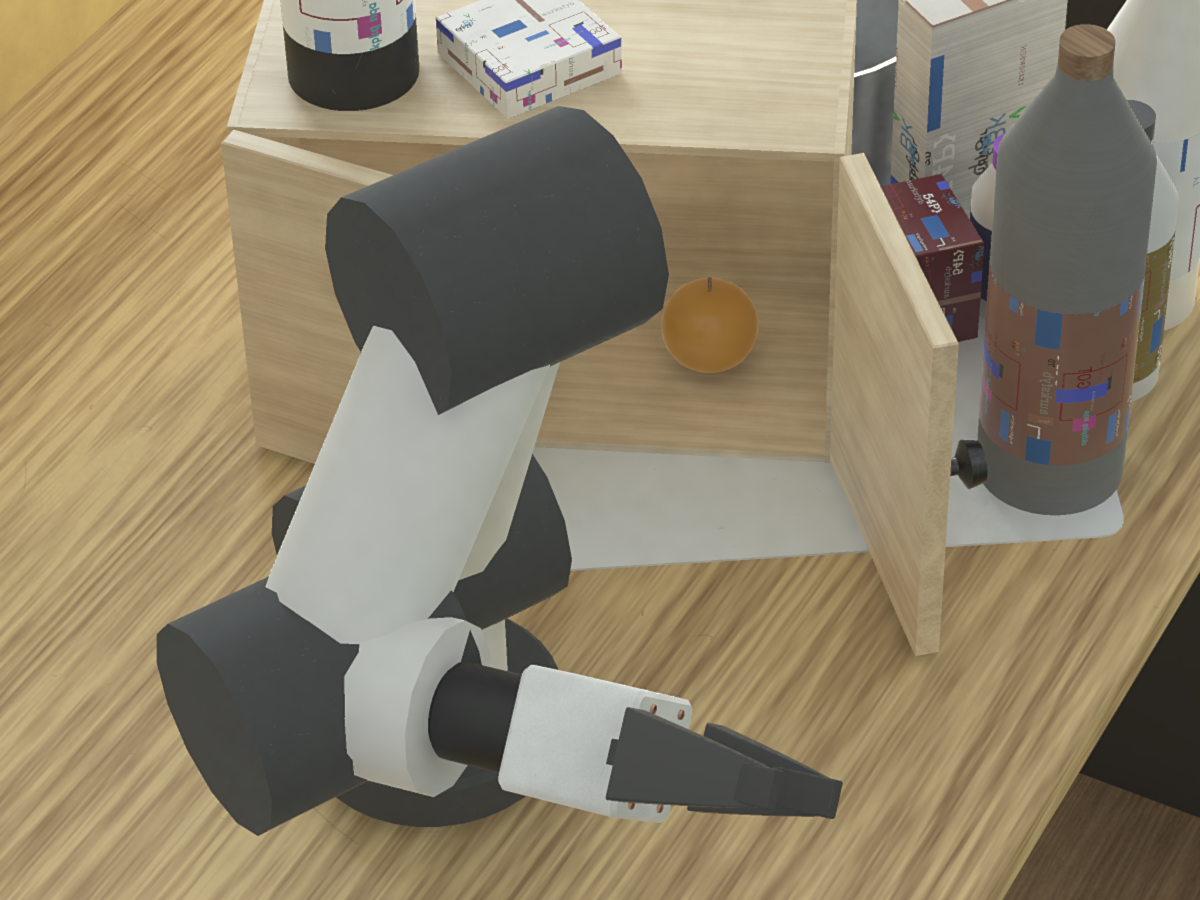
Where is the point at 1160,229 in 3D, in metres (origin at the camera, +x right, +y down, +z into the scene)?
(0.329, -0.129, 2.049)

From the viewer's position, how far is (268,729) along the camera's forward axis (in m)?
1.598

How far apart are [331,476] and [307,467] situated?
49.5cm

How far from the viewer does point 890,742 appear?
6.333ft

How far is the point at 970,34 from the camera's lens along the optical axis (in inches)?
84.64

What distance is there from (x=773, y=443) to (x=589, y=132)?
1.757 feet

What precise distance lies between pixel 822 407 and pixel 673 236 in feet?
0.509

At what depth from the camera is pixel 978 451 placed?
1913 millimetres

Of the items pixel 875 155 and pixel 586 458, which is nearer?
pixel 586 458

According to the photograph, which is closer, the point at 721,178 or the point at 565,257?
the point at 565,257

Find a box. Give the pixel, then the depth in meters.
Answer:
[528, 50], 1.976 meters

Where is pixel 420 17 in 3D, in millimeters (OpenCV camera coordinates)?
(-105, -254, 2047)

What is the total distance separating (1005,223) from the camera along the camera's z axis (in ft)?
6.380

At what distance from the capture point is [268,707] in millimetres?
1599

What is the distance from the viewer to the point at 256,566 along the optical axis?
6.707 ft

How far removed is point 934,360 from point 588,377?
37.4 cm

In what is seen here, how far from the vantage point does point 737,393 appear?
213.8cm
